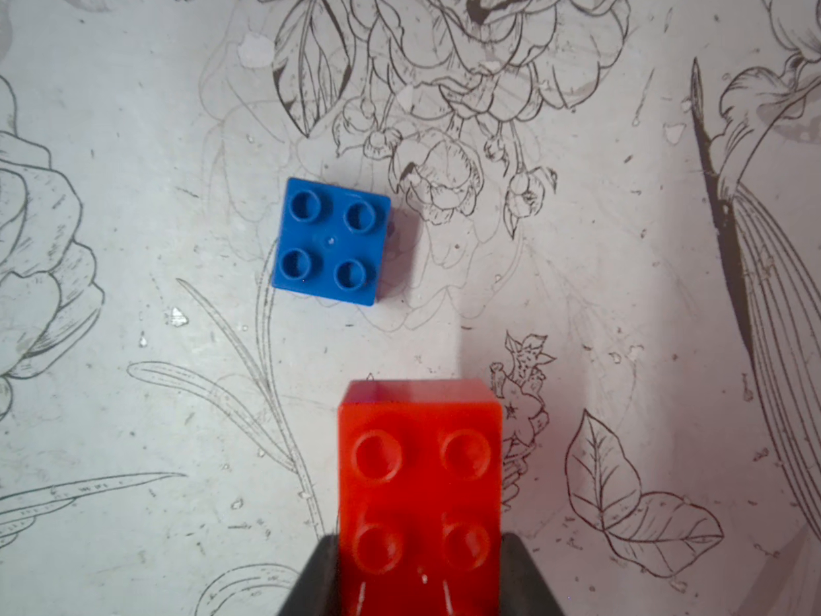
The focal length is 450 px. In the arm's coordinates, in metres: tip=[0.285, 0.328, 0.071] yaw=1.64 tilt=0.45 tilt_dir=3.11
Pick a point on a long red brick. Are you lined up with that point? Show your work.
Long red brick: pixel (419, 468)
Spot straight below the gripper: (422, 561)
Gap right in the image ≈ -0.001 m
Gap up in the image ≈ 0.023 m
Image right, in the arm's axes = (cos(yaw), sin(yaw)) = (cos(1.64), sin(1.64)) = (-0.069, 0.998)
Image up, in the arm's axes = (-sin(yaw), cos(yaw)) = (-0.998, -0.069)
Move = gap right * image right + gap up * image up = -0.001 * (-0.069, 0.998) + 0.023 * (-0.998, -0.069) = (-0.023, -0.003) m
Target = tip + move = (0.285, 0.328) + (-0.023, -0.003) = (0.262, 0.325) m
Length of the move = sqrt((-0.023)^2 + (-0.003)^2) = 0.023 m
Lined up (within 0.02 m)? 0.023 >= 0.02, so no
